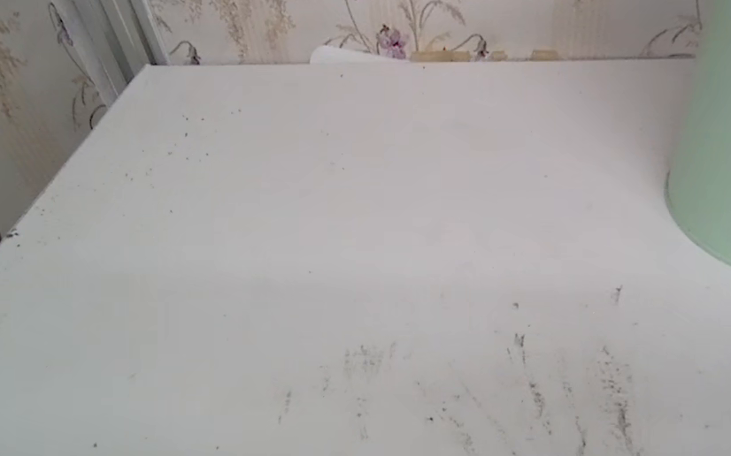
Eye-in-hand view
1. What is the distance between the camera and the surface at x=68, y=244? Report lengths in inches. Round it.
13 in
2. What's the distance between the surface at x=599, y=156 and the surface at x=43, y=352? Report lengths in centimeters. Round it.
27 cm
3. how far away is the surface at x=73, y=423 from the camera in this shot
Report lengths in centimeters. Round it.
24 cm
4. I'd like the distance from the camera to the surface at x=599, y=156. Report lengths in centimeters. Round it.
30 cm
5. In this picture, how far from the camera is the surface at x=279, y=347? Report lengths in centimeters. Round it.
25 cm
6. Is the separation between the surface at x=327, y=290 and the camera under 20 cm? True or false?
False
